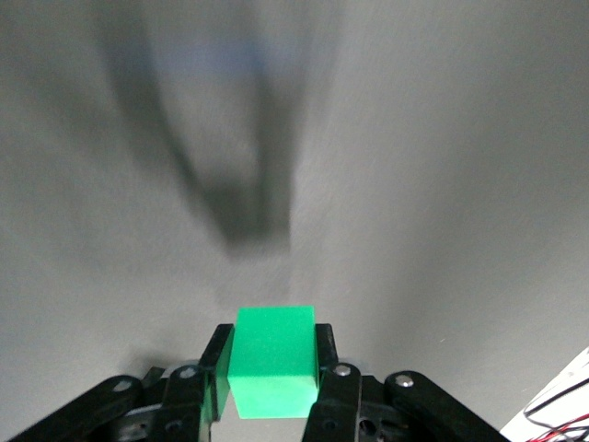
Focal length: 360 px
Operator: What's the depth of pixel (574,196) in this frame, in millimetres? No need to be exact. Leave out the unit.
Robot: 201
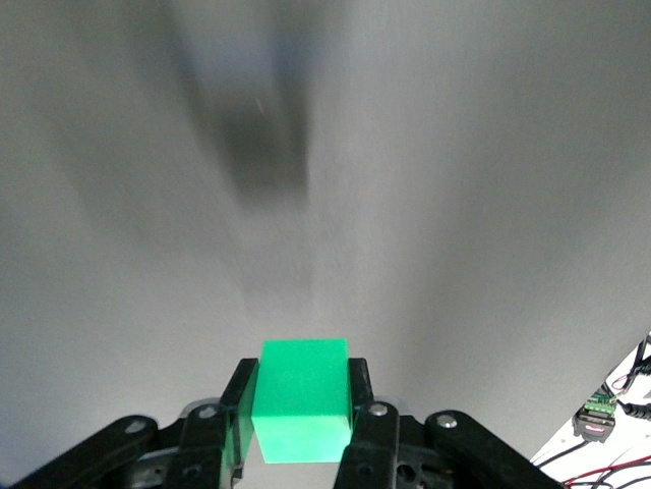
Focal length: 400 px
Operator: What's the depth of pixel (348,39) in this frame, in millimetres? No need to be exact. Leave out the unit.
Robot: 158
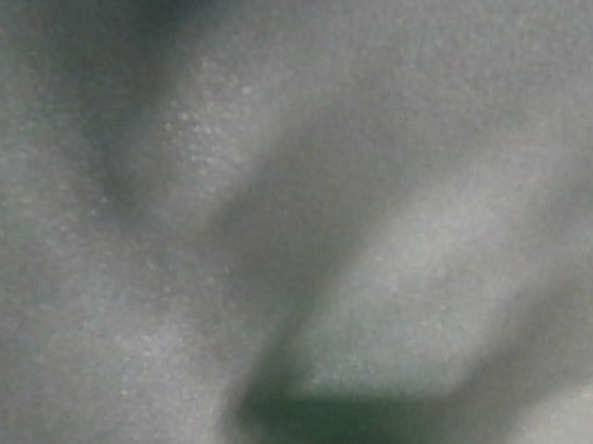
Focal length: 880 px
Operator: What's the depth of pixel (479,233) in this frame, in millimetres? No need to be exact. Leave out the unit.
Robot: 134
